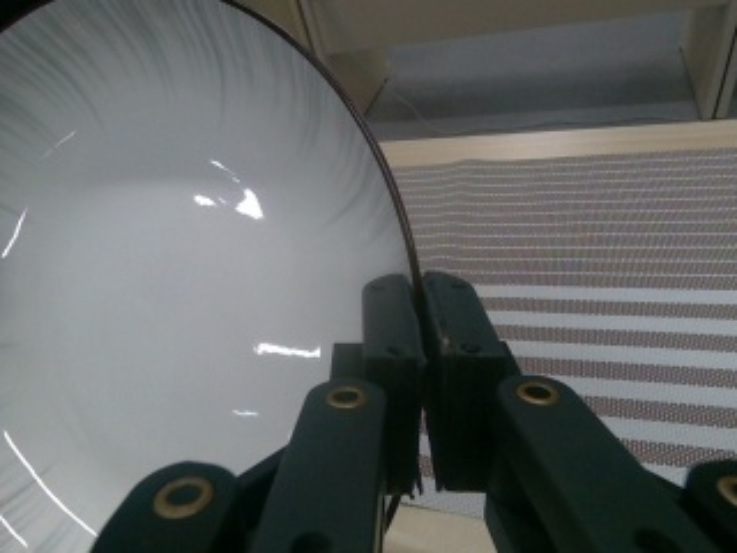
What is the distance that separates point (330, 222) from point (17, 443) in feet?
0.45

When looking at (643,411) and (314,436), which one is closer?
(314,436)

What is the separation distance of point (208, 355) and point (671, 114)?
1.77 m

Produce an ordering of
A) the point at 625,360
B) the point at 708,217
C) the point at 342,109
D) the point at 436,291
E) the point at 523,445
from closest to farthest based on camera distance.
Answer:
the point at 523,445 < the point at 436,291 < the point at 342,109 < the point at 625,360 < the point at 708,217

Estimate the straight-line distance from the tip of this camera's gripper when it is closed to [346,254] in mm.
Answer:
34

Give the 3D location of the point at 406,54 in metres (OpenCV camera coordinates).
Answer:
(0.179, -1.045, 2.346)

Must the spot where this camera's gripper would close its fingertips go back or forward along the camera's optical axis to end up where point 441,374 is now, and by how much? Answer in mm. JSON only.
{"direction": "back", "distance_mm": 34}

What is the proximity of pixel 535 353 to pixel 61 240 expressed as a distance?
243 millimetres

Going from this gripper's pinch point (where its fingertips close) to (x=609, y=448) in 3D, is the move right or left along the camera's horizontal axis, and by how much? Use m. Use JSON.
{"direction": "right", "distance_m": 0.019}

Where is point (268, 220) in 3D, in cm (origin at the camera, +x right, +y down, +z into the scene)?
(-3.1, -1.8, 15.6)

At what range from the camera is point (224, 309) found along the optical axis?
16.5 cm

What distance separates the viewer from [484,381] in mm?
76

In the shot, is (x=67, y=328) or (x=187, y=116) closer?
(x=187, y=116)

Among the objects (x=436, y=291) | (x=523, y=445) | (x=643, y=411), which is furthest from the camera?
(x=643, y=411)

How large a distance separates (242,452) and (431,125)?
5.913 ft

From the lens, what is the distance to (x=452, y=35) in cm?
152.9

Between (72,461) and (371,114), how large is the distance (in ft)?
6.45

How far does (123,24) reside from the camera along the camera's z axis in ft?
0.44

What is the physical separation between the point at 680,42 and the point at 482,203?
193.4 cm

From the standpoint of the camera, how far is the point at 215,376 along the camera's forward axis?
165mm

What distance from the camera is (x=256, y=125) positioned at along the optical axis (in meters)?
0.14

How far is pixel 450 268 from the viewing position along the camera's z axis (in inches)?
14.20

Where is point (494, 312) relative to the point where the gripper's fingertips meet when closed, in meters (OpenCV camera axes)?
(0.072, 0.016, 0.210)

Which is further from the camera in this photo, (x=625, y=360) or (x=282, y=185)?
(x=625, y=360)

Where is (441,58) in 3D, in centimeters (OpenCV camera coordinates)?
(32.5, -97.4, 223.4)

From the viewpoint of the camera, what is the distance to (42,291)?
175 mm

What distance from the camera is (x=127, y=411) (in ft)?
0.57
